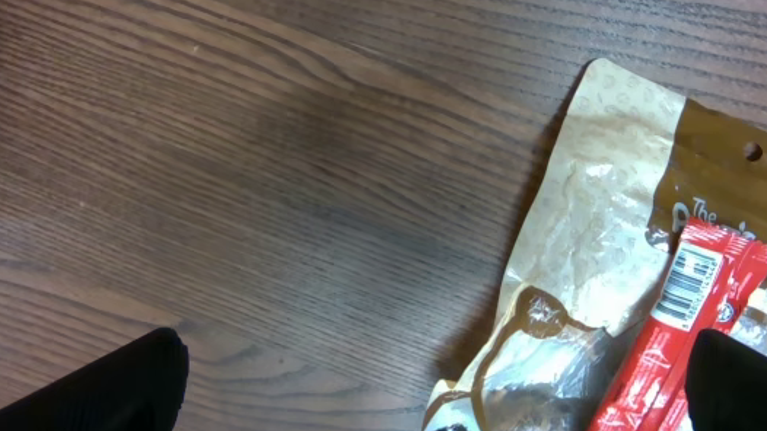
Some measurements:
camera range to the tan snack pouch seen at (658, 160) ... 19.3 centimetres
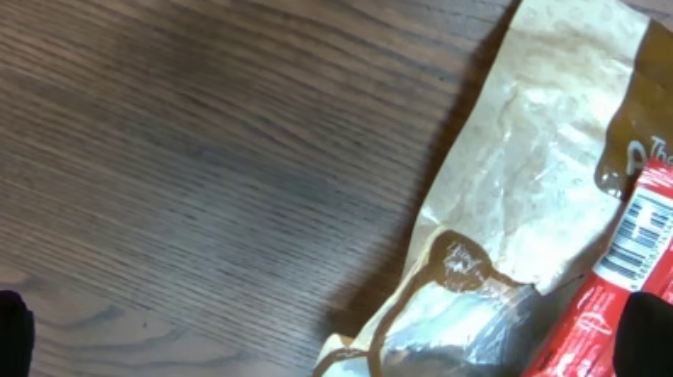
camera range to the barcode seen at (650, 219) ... 17.3 centimetres
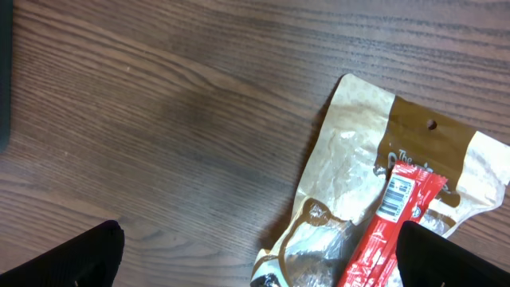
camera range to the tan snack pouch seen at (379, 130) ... 19.4 centimetres
